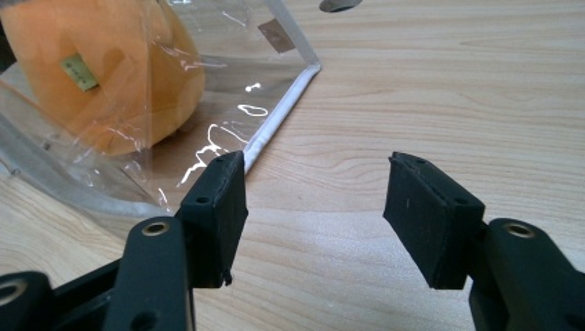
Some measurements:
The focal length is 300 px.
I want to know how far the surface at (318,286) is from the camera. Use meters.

about 0.148 m

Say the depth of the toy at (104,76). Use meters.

about 0.167 m

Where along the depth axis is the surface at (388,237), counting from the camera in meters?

about 0.154 m

